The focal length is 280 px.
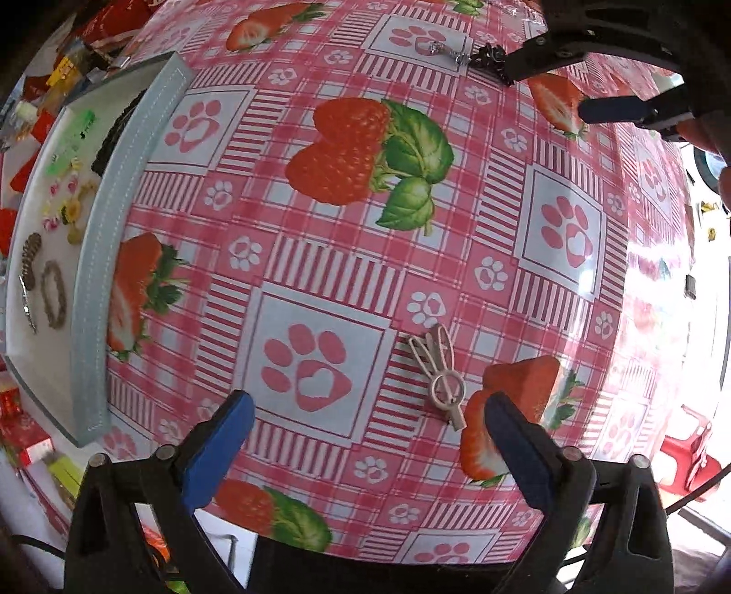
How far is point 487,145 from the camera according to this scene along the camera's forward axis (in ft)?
0.455

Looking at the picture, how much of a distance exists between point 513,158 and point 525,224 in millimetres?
44

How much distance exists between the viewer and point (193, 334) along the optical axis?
5.42 inches

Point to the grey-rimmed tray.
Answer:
[98, 283]

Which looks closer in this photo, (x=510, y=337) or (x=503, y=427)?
(x=503, y=427)

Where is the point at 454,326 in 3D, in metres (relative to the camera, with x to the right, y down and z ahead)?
(0.044, 0.007, 0.140)

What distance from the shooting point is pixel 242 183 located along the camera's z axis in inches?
5.32

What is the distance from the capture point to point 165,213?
0.438 feet

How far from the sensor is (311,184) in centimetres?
13.6

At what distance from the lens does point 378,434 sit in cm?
14.1

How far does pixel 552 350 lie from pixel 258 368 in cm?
16.8

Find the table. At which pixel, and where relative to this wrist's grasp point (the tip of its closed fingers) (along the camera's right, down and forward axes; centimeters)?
(457, 256), offset (4.6, -6.4, 0.9)

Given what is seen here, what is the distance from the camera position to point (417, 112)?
0.137 metres

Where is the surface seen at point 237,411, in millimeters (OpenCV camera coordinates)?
(-48, 36, 92)

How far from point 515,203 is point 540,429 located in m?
0.124

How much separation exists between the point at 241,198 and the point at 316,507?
0.615 ft

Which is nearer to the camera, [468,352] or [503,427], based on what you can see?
[503,427]

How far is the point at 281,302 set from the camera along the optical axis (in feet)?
0.454

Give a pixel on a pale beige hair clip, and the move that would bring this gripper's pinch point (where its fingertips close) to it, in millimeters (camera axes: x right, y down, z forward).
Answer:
[440,376], offset (36, -2, 6)
